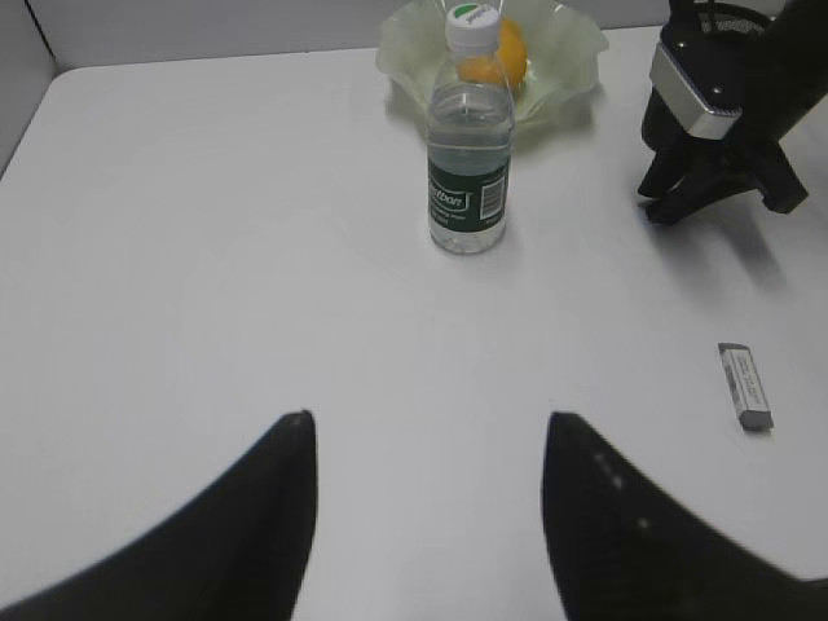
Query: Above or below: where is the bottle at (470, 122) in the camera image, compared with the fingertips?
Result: above
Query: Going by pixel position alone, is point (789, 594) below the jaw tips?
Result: yes
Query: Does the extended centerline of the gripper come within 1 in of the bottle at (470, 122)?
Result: no
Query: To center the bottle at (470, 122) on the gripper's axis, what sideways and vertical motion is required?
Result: right: 3.1 cm, up: 3.0 cm
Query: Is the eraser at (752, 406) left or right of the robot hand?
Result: right
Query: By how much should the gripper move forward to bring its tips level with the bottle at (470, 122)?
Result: about 31.3 cm
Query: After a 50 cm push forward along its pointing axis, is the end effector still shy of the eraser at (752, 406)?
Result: no
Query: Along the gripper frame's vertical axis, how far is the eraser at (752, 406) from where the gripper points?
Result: down: 12.6 cm
